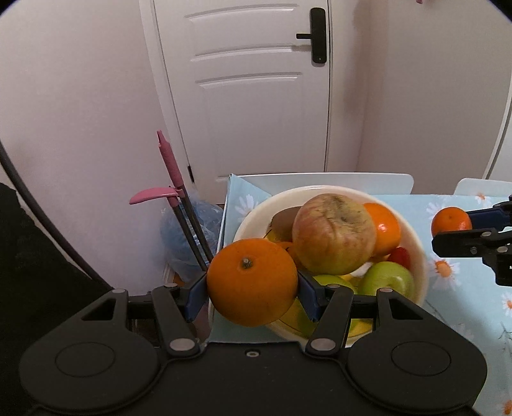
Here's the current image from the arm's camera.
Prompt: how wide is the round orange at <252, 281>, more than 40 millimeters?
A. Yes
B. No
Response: A

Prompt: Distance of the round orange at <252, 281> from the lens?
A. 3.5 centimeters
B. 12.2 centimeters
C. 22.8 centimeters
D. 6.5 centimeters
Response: B

